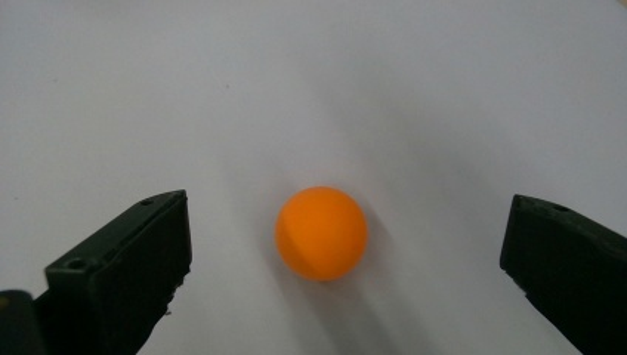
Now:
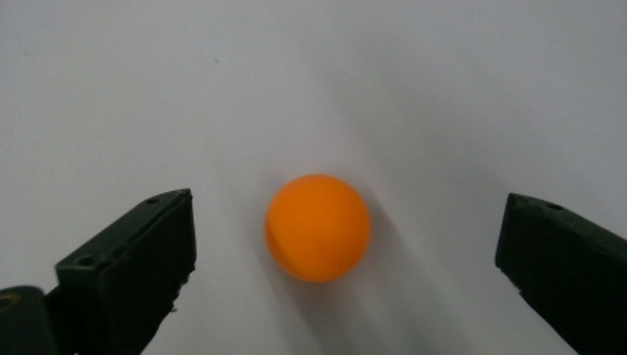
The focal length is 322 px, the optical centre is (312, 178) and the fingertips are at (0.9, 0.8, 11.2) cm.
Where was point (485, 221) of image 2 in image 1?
[476, 226]
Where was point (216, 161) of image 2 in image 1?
[226, 174]
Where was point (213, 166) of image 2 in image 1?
[223, 178]
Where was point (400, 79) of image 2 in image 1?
[391, 99]
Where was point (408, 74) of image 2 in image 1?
[398, 95]
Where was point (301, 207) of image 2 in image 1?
[307, 214]
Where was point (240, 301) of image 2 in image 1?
[250, 300]
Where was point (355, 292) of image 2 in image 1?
[357, 290]
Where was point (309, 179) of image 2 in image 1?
[313, 191]
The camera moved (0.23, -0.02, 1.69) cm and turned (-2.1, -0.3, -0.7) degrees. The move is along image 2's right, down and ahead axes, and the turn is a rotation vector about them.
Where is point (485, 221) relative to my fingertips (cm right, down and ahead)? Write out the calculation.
In image 1: (476, 226)
Lens distortion: small, but the point shifts too little to triangulate reliably
Depth by eye: about 13.9 cm
Right of the camera = (x - centre x) * depth / focal length = (485 - 312) * 13.9 / 322 = 7.5 cm
Down from the camera = (y - centre y) * depth / focal length = (221 - 178) * 13.9 / 322 = 1.9 cm
Offset = (right, down, depth) - fingertips = (7.5, 1.9, 13.9) - (0.9, 0.8, 11.2) = (6.6, 1.1, 2.7) cm
Is that point where the fingertips would close? no
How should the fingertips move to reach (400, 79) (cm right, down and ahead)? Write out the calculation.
In image 1: (391, 99)
Lens distortion: small
Corrected for the turn = (391, 99) rotated by (2.1, 0.3, 0.7) degrees = (395, 87)
Disparity in y = 87 - 79 = 8 px, too small to triangulate
Depth by eye: about 16.1 cm
Right of the camera = (x - centre x) * depth / focal length = (400 - 312) * 16.1 / 322 = 4.4 cm
Down from the camera = (y - centre y) * depth / focal length = (79 - 178) * 16.1 / 322 = -5.0 cm
Offset = (right, down, depth) - fingertips = (4.4, -5.0, 16.1) - (0.9, 0.8, 11.2) = (3.5, -5.8, 4.9) cm
Is that point where the fingertips would close? no
